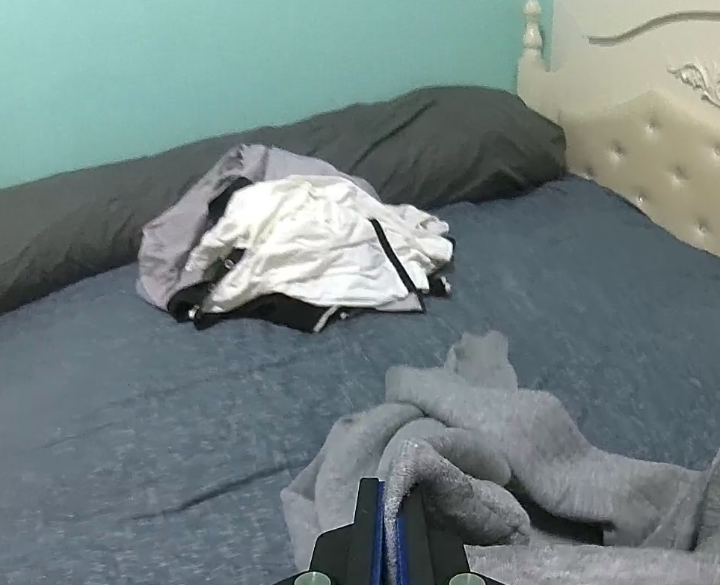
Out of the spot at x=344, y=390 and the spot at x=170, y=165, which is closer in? The nearer one is the spot at x=344, y=390.
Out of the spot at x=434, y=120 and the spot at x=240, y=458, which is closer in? The nearer one is the spot at x=240, y=458.
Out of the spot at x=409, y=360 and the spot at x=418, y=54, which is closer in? The nearer one is the spot at x=409, y=360.
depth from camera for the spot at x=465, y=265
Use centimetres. The camera is 81.6 centimeters from the spot at x=465, y=265.
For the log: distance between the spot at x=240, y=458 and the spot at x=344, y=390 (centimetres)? ~15.4 centimeters
